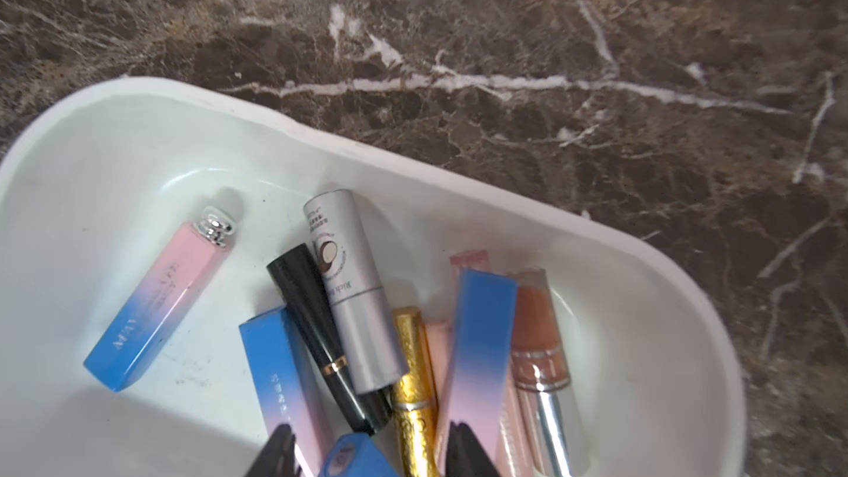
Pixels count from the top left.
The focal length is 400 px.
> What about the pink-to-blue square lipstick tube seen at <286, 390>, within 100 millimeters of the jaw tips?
yep
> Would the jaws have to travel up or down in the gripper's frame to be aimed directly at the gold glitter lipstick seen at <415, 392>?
To aim directly at the gold glitter lipstick seen at <415, 392>, the end effector must shift, in its own frame, down.
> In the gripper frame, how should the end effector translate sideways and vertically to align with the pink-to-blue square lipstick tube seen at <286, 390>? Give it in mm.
To line the gripper up with the pink-to-blue square lipstick tube seen at <286, 390> in its own frame, it should move 35 millimeters left and 53 millimeters down.
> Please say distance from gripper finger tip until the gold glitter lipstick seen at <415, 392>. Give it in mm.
The gap between the jaw tips and the gold glitter lipstick seen at <415, 392> is about 77 millimeters.
